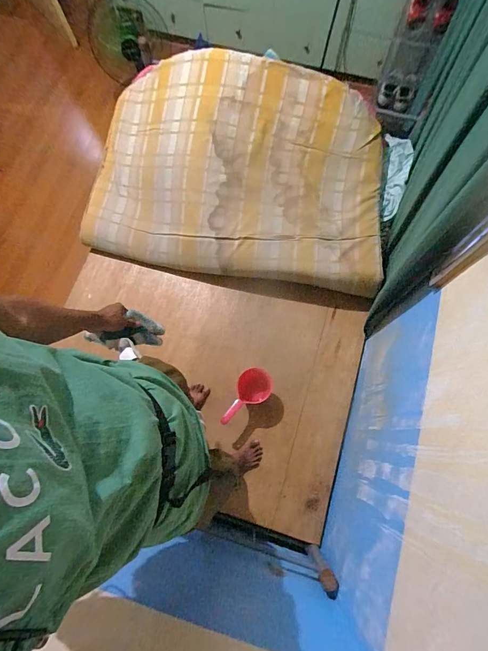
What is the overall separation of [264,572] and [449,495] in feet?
2.33

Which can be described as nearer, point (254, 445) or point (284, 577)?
point (284, 577)

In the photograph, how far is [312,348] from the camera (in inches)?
63.16

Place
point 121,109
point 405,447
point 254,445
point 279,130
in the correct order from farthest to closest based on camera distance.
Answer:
point 121,109, point 279,130, point 254,445, point 405,447

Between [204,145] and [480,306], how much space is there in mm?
1397

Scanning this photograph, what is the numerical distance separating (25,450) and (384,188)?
6.142 feet

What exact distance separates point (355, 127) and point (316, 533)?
1856 millimetres

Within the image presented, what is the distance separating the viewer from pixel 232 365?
1.60m

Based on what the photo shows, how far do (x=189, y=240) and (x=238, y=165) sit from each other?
17.18 inches

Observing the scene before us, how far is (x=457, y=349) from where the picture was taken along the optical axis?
2.457 feet

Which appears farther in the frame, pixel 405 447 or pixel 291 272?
pixel 291 272

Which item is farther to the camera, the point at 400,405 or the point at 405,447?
the point at 400,405

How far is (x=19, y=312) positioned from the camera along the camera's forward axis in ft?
1.62

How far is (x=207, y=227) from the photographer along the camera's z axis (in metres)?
1.59

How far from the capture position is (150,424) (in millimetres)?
437

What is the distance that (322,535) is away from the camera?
1292mm

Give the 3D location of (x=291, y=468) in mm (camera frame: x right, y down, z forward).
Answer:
(207, 621, 1430)

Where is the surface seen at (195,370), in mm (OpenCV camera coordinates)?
(-231, 218, 1617)

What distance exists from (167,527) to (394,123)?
82.39 inches

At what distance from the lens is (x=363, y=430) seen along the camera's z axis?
1.23m

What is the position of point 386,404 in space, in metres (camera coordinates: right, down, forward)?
(0.469, 0.259, 1.083)

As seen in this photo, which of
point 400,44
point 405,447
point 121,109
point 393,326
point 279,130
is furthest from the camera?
point 400,44

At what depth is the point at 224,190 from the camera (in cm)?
160.5
